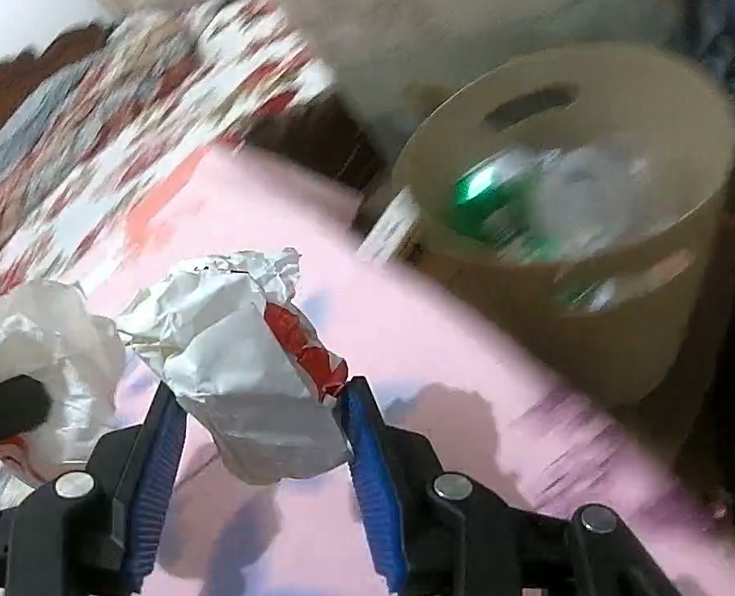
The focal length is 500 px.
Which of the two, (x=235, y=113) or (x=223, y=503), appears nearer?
(x=223, y=503)

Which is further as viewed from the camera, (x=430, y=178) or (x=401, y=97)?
(x=401, y=97)

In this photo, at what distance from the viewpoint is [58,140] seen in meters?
1.418

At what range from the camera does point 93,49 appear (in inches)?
78.52

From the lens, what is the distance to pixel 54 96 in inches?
67.41

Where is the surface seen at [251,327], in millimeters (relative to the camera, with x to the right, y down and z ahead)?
(-24, 6, 104)

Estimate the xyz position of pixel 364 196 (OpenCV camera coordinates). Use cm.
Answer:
(-0.3, -14.7, 72.0)

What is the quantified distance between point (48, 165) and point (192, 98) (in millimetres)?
591

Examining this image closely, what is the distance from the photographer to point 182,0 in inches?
64.41

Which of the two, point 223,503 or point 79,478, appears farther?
point 223,503

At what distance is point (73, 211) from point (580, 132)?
107.6cm

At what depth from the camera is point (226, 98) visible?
90.6 cm

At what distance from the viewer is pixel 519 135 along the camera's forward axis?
0.379 metres

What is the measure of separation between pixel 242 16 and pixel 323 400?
1.568 meters

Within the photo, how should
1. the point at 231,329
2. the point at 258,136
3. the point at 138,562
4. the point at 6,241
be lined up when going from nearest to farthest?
1. the point at 138,562
2. the point at 231,329
3. the point at 258,136
4. the point at 6,241

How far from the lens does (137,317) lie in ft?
0.348

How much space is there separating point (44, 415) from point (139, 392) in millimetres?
131

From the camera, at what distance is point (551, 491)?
14.0cm

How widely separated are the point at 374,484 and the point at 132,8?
8.360 feet

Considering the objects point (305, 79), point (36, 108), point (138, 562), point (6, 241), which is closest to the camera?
point (138, 562)

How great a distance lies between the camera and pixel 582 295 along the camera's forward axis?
23.0cm

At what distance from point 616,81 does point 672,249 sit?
0.179 m

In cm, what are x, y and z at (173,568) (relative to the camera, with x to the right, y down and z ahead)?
(-7.5, 11.5, 17.5)
